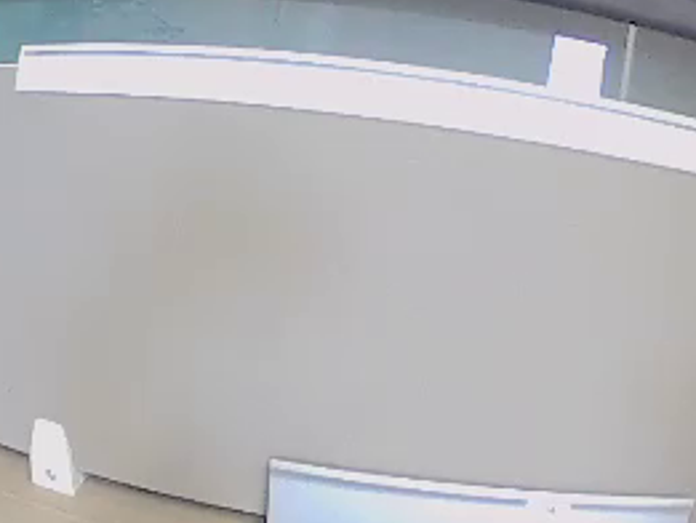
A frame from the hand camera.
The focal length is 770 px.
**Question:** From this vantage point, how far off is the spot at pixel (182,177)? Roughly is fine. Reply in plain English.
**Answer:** Its depth is about 49 cm.

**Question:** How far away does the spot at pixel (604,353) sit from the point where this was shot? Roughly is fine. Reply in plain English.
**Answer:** Maybe 48 cm.

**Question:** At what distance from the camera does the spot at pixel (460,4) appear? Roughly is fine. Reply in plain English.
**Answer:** Roughly 50 cm from the viewpoint.

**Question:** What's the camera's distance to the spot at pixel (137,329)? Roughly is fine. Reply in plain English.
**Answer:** It's about 51 cm away.

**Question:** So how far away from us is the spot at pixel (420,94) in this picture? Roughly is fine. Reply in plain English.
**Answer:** Maybe 46 cm.

